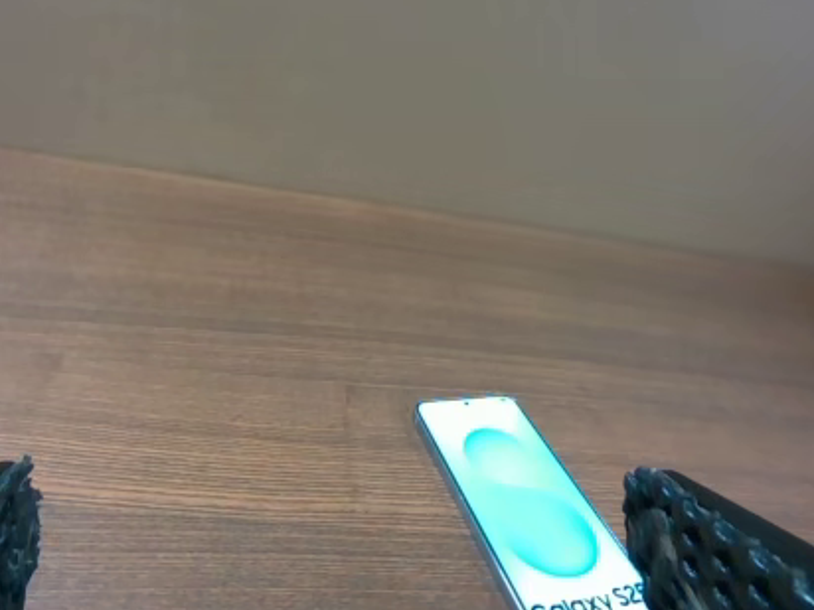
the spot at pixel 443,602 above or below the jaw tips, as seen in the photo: below
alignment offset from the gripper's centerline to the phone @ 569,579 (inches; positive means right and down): 4.1, 7.1
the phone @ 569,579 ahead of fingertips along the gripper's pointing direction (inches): 5.1
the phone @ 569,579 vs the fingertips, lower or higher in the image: lower
